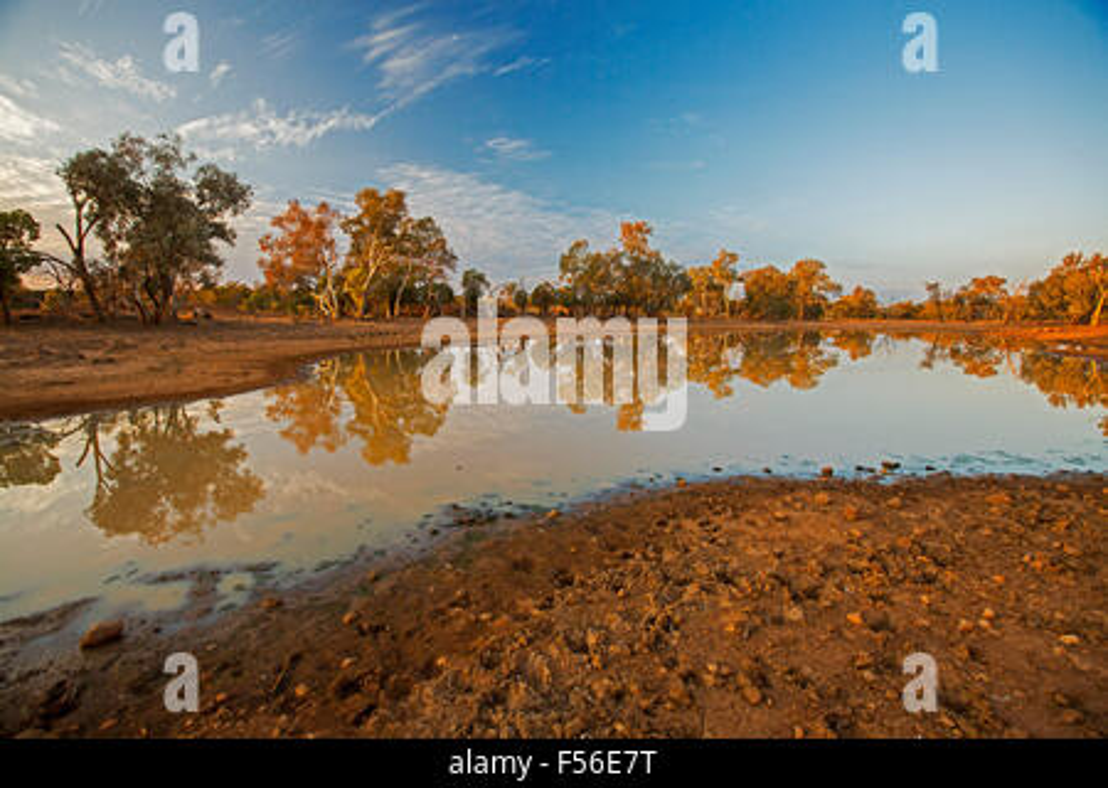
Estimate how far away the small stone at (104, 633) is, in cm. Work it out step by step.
Edges: (79, 640), (124, 628)
True size ≈ 36.5 cm
Size in pixels = √((124 − 79)² + (640 − 628)²) = 47 px
Focal length ≈ 450 px
Depth = focal length × true size / size in pixels = 450 × 36.5 / 47 = 349.5 cm
